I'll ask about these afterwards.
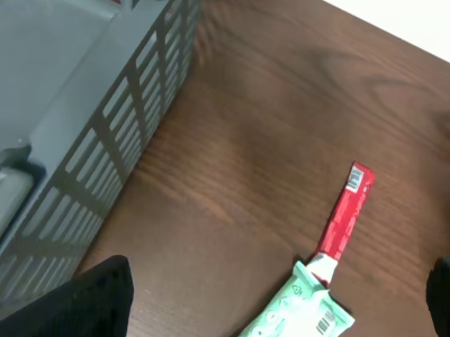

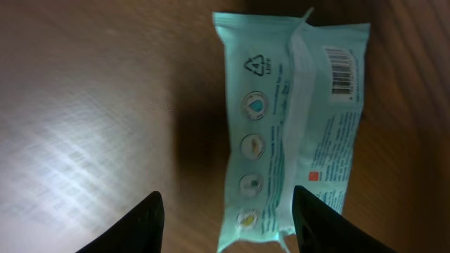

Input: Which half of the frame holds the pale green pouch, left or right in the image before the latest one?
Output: Right.
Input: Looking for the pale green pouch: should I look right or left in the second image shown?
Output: Right.
